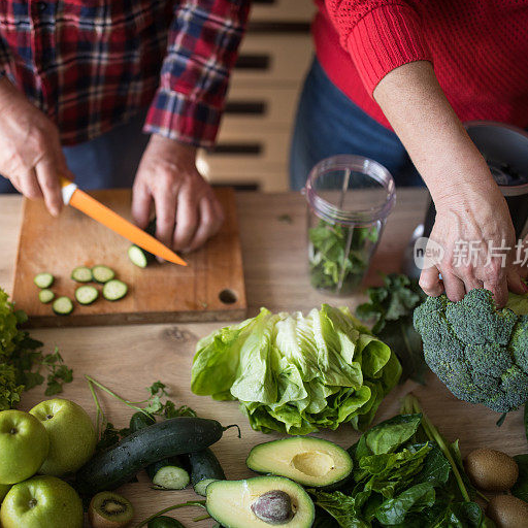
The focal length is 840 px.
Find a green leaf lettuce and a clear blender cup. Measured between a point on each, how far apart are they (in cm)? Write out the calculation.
Green leaf lettuce: pixel (298, 369), depth ≈ 90.3 cm
Clear blender cup: pixel (345, 220), depth ≈ 100.3 cm
Gap in the image plane ≈ 17.6 cm
Depth gap = 100.3 - 90.3 = 10.0 cm
Distance = √(gap in the image plane² + depth gap²) = √(17.6² + 10.0²) = 20.2 cm
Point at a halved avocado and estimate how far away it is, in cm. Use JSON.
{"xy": [302, 461], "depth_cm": 88.3}
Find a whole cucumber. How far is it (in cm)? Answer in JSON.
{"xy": [146, 451], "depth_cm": 85.2}
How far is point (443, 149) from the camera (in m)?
0.854
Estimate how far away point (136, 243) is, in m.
1.077
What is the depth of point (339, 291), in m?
1.078
